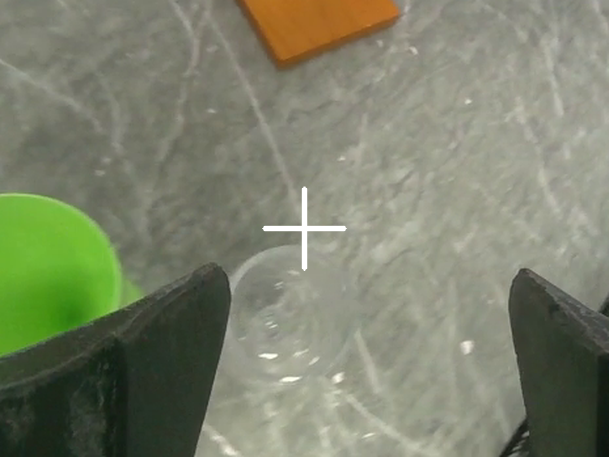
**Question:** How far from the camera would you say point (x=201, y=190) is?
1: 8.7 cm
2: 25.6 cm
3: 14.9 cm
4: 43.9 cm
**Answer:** 4: 43.9 cm

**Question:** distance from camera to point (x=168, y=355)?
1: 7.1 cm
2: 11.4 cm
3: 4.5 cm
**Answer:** 2: 11.4 cm

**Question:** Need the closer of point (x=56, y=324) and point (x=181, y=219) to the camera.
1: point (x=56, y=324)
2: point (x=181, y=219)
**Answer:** 1: point (x=56, y=324)

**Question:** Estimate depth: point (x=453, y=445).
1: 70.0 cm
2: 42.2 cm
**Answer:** 2: 42.2 cm

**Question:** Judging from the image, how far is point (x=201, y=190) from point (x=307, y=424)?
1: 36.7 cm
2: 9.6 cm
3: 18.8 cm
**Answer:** 3: 18.8 cm

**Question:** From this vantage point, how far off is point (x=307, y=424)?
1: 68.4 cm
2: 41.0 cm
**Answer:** 2: 41.0 cm

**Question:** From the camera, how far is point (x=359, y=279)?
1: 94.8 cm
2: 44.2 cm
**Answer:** 2: 44.2 cm

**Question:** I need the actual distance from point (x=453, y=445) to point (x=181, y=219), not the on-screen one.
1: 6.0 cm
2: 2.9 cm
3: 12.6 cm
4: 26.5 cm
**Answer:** 4: 26.5 cm

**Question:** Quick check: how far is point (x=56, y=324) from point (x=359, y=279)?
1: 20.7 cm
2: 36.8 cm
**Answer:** 1: 20.7 cm

